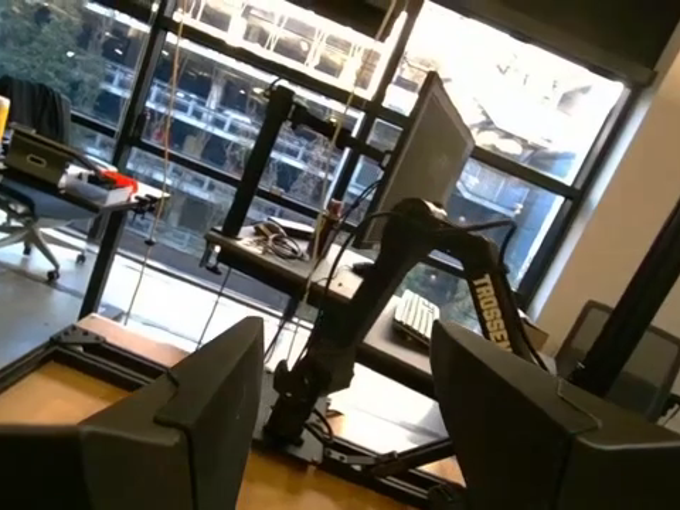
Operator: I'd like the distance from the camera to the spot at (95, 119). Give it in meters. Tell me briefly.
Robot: About 3.27 metres.
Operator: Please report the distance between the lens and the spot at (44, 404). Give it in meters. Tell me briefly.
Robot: The depth is 0.55 metres.
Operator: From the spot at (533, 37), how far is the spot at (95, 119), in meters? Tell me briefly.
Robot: Roughly 3.16 metres.
